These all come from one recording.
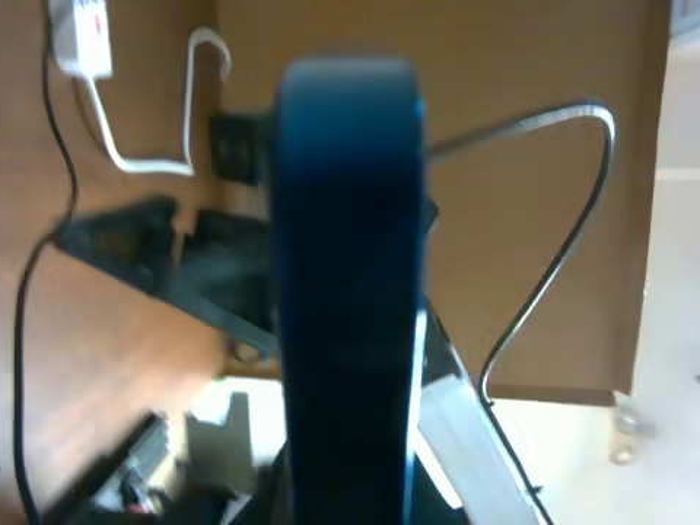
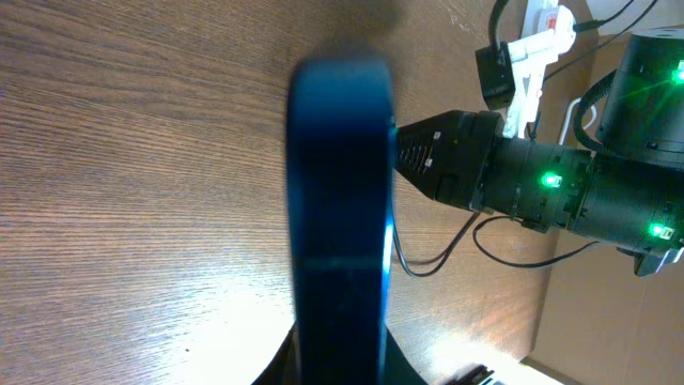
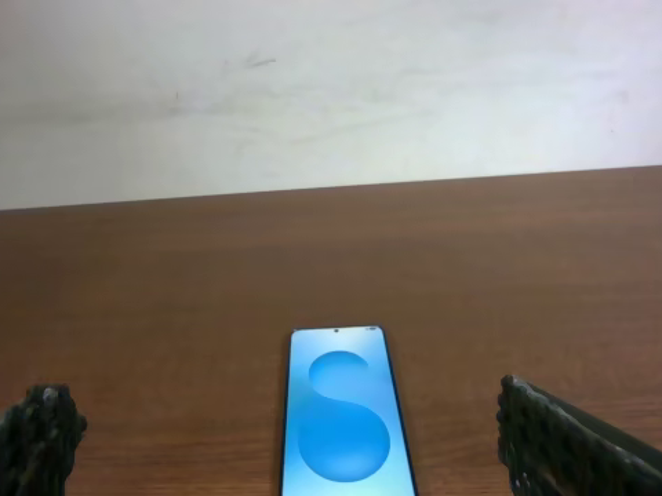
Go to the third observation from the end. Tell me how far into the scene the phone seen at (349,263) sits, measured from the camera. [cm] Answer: About 5.3cm.
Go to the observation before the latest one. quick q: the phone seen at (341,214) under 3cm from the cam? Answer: No.
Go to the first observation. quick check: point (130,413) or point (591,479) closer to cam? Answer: Point (130,413).
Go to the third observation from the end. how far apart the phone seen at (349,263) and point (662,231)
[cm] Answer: About 249.7cm.
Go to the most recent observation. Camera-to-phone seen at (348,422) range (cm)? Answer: About 28.5cm.
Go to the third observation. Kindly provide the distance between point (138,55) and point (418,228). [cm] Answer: About 39.1cm.
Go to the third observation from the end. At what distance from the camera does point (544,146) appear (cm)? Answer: About 84.3cm.
